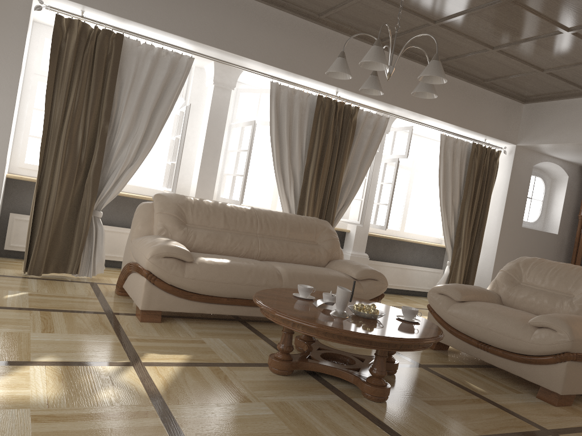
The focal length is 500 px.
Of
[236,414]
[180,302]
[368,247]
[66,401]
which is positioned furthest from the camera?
[368,247]

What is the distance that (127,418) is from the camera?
203 cm

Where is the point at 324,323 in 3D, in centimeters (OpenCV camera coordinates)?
(17, 55, 261)

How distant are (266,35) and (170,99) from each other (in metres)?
1.14

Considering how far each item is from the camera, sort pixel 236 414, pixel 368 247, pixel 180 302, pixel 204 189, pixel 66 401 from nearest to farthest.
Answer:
pixel 66 401 → pixel 236 414 → pixel 180 302 → pixel 204 189 → pixel 368 247

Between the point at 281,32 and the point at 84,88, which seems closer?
the point at 84,88

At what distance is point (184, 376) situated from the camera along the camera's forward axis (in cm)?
260

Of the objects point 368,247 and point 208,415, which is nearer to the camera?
point 208,415

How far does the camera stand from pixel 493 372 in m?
3.78

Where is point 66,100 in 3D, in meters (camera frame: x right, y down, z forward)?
(-1.91, -1.00, 4.29)

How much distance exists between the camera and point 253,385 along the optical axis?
8.64ft

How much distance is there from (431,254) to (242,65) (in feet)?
13.2

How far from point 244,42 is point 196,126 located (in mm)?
1188

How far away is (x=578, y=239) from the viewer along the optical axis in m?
7.27

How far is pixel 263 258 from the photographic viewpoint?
4406 millimetres

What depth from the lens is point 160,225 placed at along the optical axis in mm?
3997

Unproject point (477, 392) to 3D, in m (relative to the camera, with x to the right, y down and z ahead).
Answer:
(1.19, 1.11, 3.22)

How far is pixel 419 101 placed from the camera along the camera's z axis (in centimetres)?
590

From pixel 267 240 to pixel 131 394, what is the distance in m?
2.31

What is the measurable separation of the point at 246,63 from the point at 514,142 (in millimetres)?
3826

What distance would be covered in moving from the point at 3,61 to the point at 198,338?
8.75ft

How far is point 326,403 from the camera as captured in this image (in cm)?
257

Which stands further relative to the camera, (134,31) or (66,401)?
(134,31)
